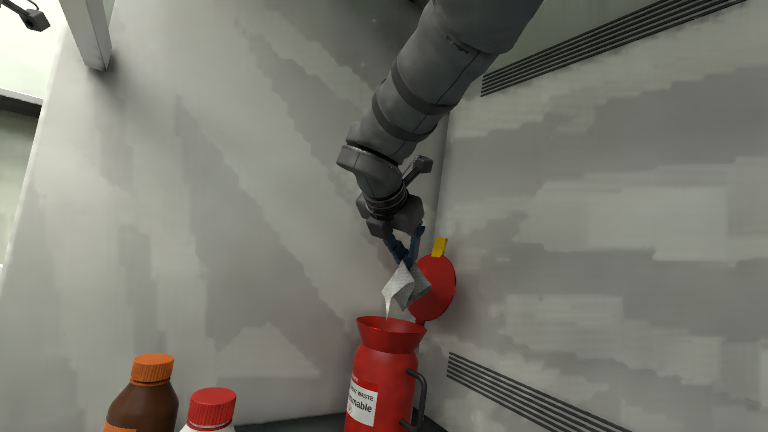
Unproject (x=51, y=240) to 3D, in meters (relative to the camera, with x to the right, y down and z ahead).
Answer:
(-0.451, 0.033, 0.497)

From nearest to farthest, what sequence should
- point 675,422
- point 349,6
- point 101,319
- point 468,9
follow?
point 468,9, point 675,422, point 101,319, point 349,6

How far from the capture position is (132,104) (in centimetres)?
54.7

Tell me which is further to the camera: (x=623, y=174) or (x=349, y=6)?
(x=349, y=6)

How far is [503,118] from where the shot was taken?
745 millimetres

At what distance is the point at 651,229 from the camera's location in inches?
19.40

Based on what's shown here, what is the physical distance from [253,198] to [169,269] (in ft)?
0.561

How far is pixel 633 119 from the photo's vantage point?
1.759 ft

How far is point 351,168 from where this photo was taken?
18.09 inches

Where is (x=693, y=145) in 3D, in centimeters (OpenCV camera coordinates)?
(39.8, -9.1, 47.0)

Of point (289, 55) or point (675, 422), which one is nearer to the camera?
point (675, 422)

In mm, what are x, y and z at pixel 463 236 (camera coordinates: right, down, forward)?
(170, 44, 780)

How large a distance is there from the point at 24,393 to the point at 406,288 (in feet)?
1.804

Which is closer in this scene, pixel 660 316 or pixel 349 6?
pixel 660 316

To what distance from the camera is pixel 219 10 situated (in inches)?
24.13

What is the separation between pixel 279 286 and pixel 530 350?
44.7 cm

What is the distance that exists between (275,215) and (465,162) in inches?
16.71

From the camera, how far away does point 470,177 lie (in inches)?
31.25

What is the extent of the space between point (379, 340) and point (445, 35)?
0.501 meters

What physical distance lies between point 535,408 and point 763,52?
0.558 metres

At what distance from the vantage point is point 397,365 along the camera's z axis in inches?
24.85

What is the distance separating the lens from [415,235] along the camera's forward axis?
0.579 meters

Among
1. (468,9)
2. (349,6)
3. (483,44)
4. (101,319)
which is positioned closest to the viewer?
(468,9)
